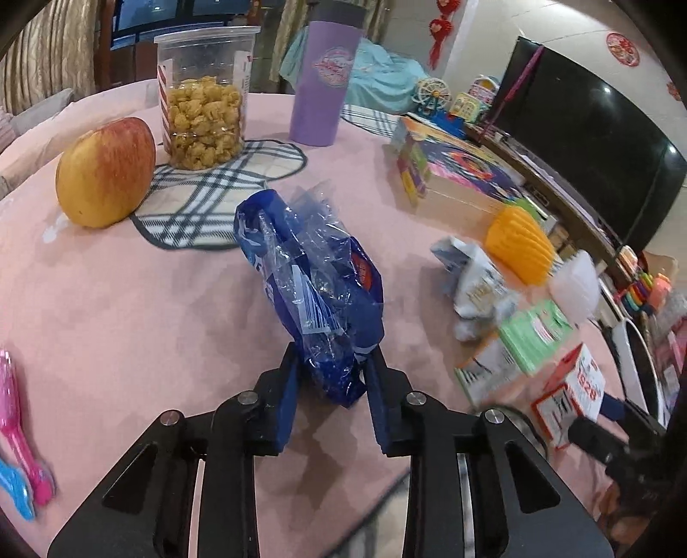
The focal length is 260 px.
Range to the surface at <240, 150>? (Unit: centimeters) Leave out the unit.
25.0
What's the depth of the crumpled blue plastic wrapper at <314, 288> in this frame? (Unit: centimeters) Leave out the unit.
9.8
the purple tumbler at <326, 73> or the surface at <177, 390> nearer to camera
surface at <177, 390>
Looking at this photo, what's the depth of the snack jar at <202, 97>? (Unit: centimeters) Leave out the unit.
18.1
How far is it from the snack jar at <202, 97> over to the purple tumbler at <326, 73>? (Unit: centimeters) Leave out the unit.
13.8
hey which is further back, the surface at <464, 82> or the boxed puzzle at <451, 172>
surface at <464, 82>
